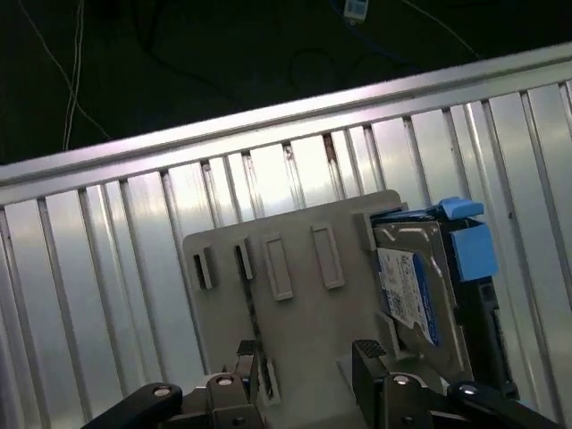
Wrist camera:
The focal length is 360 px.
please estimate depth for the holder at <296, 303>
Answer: Its depth is about 327 mm.
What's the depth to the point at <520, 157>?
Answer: Somewhere near 344 mm.
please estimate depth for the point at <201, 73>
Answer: Around 1183 mm.
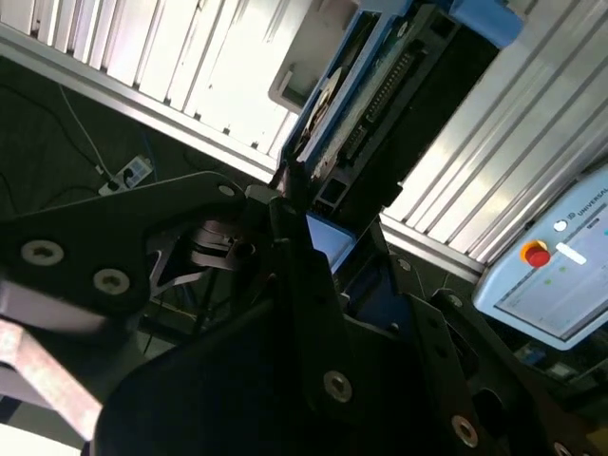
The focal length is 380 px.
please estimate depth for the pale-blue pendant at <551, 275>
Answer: Its depth is about 555 mm.
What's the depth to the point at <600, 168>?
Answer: Somewhere near 474 mm.
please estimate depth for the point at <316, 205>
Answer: Around 121 mm.
